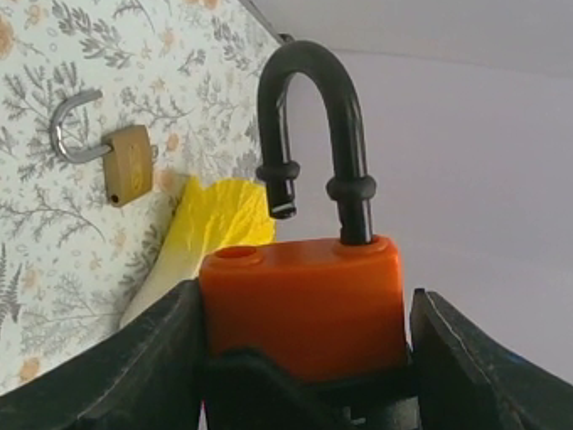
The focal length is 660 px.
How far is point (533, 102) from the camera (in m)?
0.841
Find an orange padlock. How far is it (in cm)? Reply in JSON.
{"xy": [309, 302], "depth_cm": 13.3}
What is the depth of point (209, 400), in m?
0.127
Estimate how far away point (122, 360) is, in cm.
9.6
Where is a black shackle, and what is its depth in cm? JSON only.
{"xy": [351, 188], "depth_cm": 13.3}
